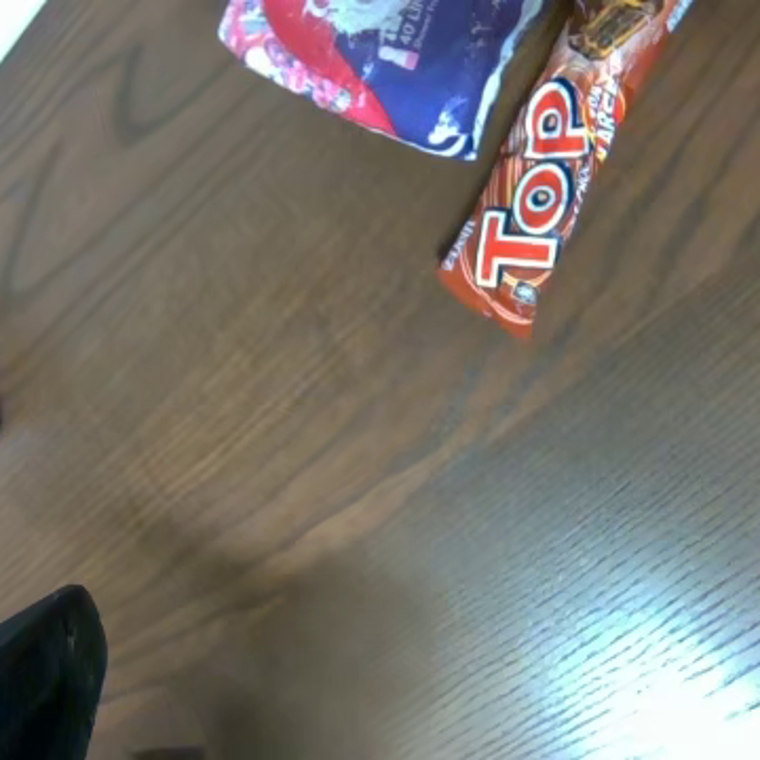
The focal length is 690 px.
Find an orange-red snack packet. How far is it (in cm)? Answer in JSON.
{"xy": [499, 262], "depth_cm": 29.6}
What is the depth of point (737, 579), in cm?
30.0
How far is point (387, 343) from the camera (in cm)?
34.2
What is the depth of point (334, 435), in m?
0.35
